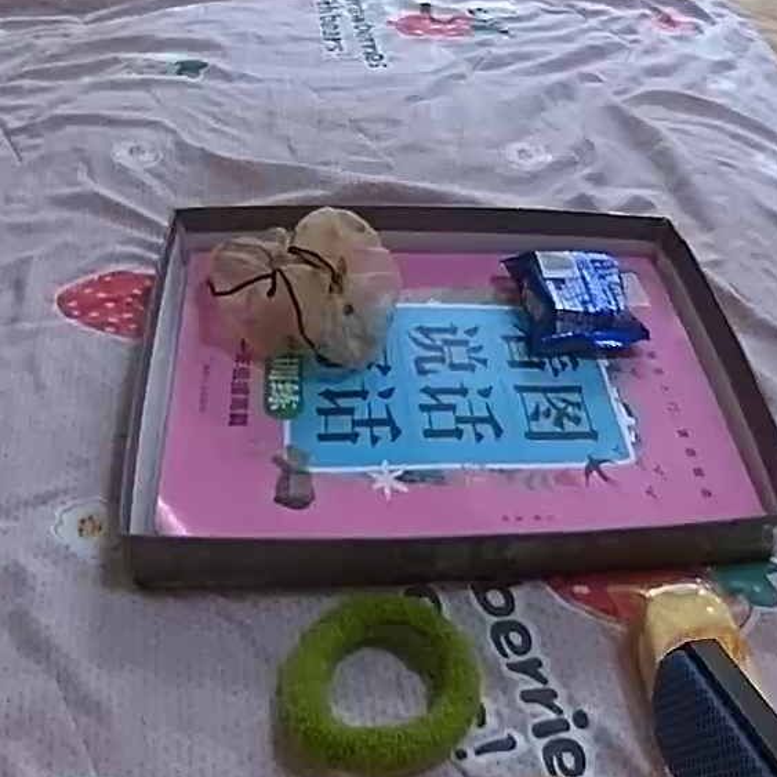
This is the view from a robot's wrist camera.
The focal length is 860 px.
Q1. how far the tan drawstring pouch at [308, 284] from the blue snack packet at [577, 298]
In inches, please. Tell me briefly.
A1. Approximately 5.7 inches.

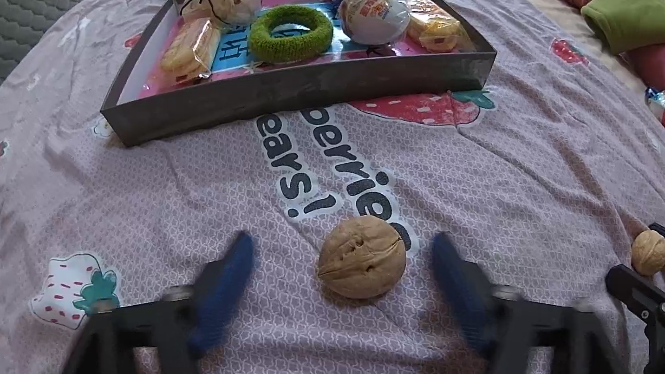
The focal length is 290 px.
Q2. how far the dark tray at [303, 94] from the white egg-shaped toy at [374, 15]
In inches, please. Tell me briefly.
A2. Approximately 3.3 inches.

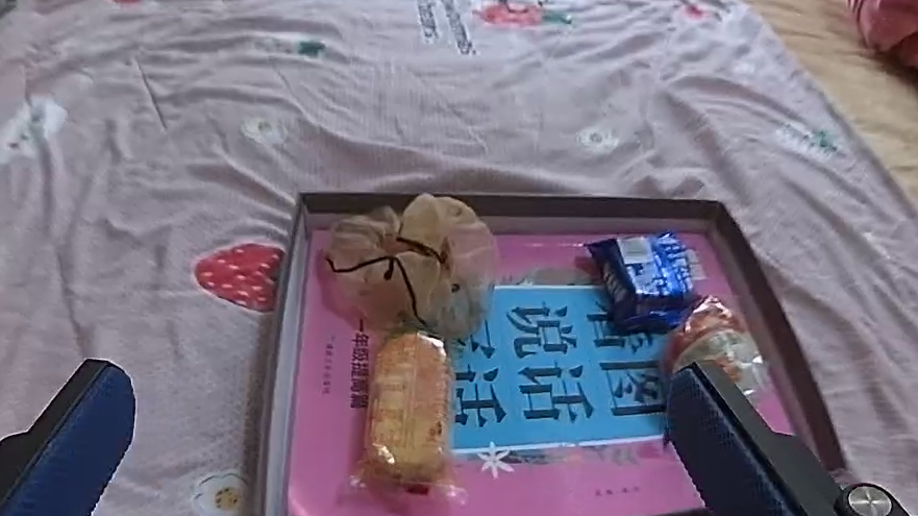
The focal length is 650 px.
Q3. how far the yellow biscuit pack at [408, 408] from the sheet at [313, 91]
In inches, please. Tell me briefly.
A3. Approximately 12.8 inches.

